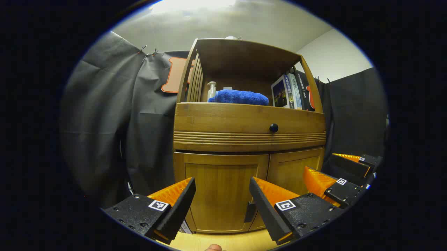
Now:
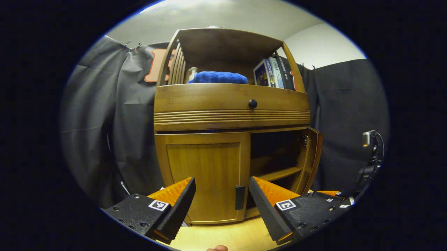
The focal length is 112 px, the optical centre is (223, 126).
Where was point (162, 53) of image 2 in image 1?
[181, 63]
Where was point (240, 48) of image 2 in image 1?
[258, 62]
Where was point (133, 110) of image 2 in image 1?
[149, 119]
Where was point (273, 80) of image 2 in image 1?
[292, 99]
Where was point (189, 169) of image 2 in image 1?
[205, 187]
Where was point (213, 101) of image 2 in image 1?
[235, 124]
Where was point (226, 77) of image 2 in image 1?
[248, 97]
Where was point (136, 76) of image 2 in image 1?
[153, 85]
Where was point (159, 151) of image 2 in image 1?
[177, 168]
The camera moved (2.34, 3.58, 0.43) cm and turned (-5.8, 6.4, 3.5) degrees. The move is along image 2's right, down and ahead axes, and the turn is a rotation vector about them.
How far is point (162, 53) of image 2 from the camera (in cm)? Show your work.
Match in image 1: (181, 63)
Lens distortion: too large to triangulate
Depth ≈ 54.4 cm
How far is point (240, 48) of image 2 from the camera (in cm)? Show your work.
Match in image 1: (258, 62)
Lens distortion: too large to triangulate
Depth ≈ 50.6 cm
